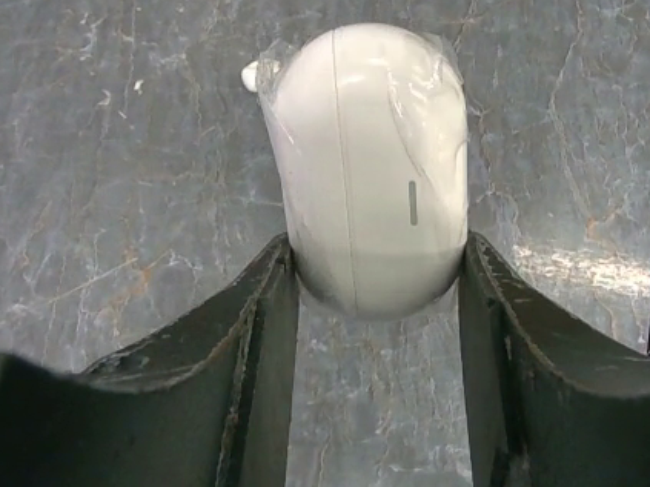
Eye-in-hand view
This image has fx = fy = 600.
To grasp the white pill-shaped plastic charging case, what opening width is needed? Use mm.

To fit around the white pill-shaped plastic charging case, the fingers should spread 38 mm.

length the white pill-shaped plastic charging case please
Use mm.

Along its longest axis, the white pill-shaped plastic charging case measures 62 mm.

